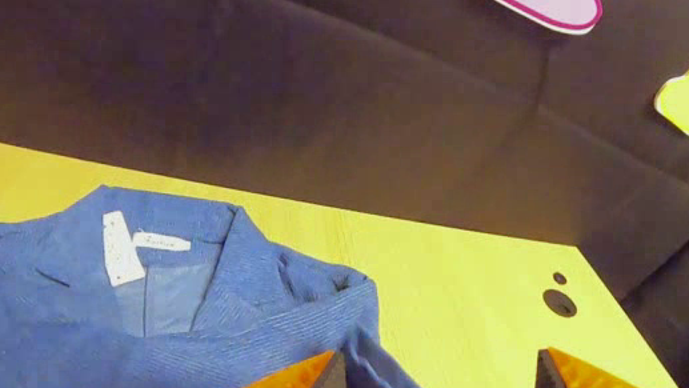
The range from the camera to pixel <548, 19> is 13.3in.
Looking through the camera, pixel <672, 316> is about 26.3in away.
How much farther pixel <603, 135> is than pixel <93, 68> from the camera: 4.7in.
